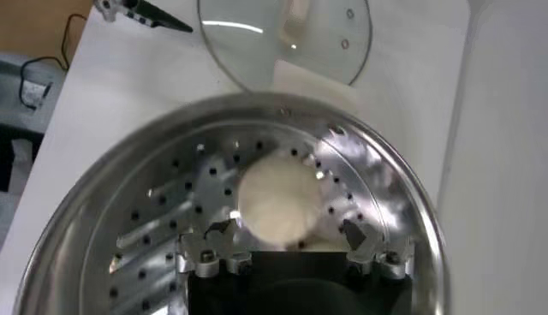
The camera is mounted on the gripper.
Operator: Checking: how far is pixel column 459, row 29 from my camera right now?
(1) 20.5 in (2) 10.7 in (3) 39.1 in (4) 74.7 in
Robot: 1
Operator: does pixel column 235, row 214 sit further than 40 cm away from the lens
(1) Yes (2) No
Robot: 2
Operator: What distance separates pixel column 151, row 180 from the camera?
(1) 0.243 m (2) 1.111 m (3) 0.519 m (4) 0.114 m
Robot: 1
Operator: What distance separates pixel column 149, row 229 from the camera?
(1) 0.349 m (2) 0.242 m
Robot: 2
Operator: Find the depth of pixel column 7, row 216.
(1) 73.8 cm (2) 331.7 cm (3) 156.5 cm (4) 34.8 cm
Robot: 1
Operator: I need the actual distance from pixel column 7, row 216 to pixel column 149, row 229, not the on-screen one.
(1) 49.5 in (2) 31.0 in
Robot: 2
